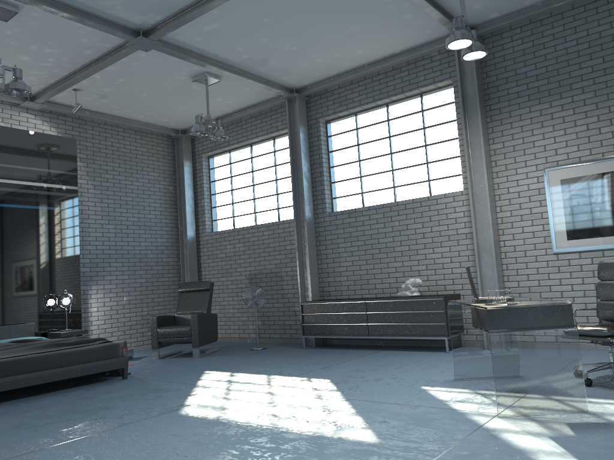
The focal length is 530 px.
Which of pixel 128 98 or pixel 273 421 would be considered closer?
pixel 273 421

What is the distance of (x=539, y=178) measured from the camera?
6311 millimetres

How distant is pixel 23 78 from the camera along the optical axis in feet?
23.8

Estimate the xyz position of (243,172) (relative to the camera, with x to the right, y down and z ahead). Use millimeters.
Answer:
(-1162, -1053, 9679)

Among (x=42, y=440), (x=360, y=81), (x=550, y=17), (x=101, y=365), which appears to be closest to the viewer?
(x=42, y=440)

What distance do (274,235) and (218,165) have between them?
6.95 ft

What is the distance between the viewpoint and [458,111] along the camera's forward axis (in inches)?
274

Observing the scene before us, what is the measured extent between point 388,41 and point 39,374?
5.64 metres

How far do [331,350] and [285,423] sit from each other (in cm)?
376

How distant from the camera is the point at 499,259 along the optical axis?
643 centimetres

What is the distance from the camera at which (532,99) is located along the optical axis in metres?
6.40

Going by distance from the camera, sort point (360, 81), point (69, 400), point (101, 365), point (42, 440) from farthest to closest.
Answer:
point (360, 81) → point (101, 365) → point (69, 400) → point (42, 440)

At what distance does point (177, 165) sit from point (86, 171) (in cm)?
181

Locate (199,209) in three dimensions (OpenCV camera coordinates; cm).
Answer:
(-203, -39, 1008)

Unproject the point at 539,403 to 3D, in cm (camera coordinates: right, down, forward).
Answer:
(152, 113, 347)

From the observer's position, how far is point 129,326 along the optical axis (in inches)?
355

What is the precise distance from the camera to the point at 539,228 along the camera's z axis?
20.6 ft

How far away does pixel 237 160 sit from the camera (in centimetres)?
977

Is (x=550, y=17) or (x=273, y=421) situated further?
(x=550, y=17)

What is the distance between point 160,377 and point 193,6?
13.5ft

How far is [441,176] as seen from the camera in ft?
23.9

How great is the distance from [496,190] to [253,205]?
171 inches

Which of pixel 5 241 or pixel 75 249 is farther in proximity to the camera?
pixel 75 249
